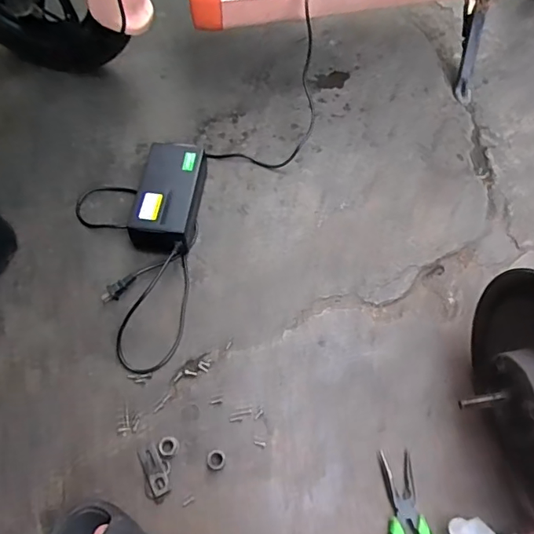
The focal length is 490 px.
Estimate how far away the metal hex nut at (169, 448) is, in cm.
62.5
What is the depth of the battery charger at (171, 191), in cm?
75.0
